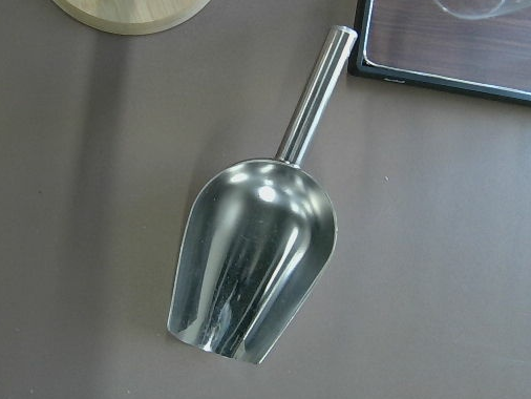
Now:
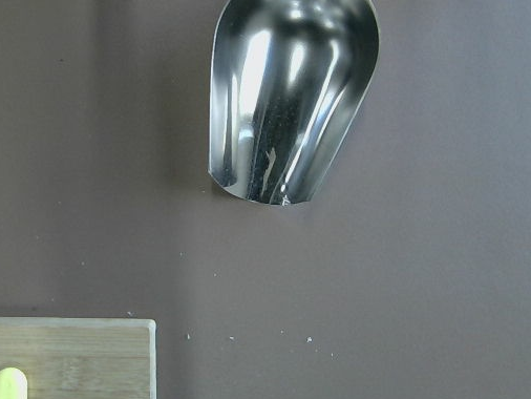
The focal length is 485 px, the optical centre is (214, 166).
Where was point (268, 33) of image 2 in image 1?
[240, 208]
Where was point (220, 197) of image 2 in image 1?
[173, 342]
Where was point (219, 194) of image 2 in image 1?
[173, 340]
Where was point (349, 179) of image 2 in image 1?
[293, 337]
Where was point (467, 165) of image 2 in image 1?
[394, 337]
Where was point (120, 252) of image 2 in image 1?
[70, 384]
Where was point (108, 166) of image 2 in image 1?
[71, 299]
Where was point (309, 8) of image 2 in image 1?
[279, 192]
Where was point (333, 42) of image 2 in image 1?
[295, 225]
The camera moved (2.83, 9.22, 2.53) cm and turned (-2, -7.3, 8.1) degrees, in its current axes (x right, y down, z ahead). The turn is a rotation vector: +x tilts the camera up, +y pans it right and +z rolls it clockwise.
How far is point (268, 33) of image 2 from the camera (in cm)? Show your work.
In image 1: (240, 208)
Lens distortion: small
Corrected for the turn = (240, 208) rotated by (2, 7.3, -8.1) degrees = (307, 183)
Shift in y = 183 - 33 = 150 px
Pixels from centre = 183 - 166 = 17 px
Depth = (focal length * move down - pixels from centre * move ahead) / shift = (485 * 9.22 - 17 * 2.53) / 150 = (4471.7 - 43.01) / 150 = 4428.69 / 150 = 29.5 cm
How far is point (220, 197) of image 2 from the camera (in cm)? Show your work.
In image 1: (173, 342)
Lens distortion: small
Corrected for the turn = (173, 342) rotated by (2, 7.3, -8.1) degrees = (259, 323)
Shift in y = 323 - 197 = 126 px
Pixels from centre = 323 - 166 = 157 px
Depth = (focal length * move down - pixels from centre * move ahead) / shift = (485 * 9.22 - 157 * 2.53) / 126 = (4471.7 - 397.21) / 126 = 4074.49 / 126 = 32.3 cm
